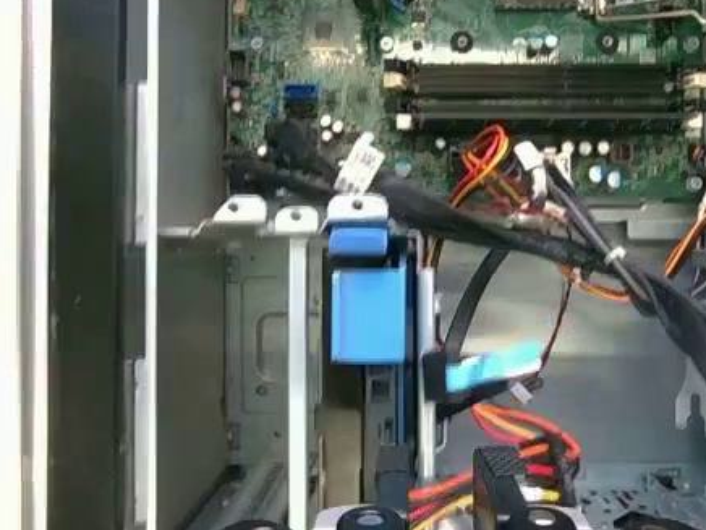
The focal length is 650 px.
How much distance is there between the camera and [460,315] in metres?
0.298

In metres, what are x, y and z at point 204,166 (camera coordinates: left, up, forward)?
(0.066, 0.044, 0.291)

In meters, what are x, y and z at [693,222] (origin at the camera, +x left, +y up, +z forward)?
(-0.177, 0.022, 0.319)

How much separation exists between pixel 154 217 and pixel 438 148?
0.577 feet

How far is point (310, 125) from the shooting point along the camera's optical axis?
0.314 meters

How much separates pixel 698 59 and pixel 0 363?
1.325 ft

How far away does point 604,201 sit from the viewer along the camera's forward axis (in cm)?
32.4

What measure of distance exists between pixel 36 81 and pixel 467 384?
306mm

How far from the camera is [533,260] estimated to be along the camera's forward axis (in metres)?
0.338

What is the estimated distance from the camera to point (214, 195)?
1.010 ft

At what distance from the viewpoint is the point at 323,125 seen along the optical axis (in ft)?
1.061

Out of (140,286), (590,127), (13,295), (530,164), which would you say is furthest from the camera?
(13,295)

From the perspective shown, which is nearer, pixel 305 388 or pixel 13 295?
pixel 305 388

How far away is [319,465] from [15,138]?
0.273 meters

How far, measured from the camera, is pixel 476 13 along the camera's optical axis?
320 mm

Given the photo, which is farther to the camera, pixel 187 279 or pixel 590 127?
pixel 590 127

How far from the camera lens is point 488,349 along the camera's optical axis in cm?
34.2

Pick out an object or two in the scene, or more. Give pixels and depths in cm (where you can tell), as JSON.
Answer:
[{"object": "black connector", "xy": [557, 462], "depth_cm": 21.0}, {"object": "blue-tipped disk wire", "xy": [491, 370]}]
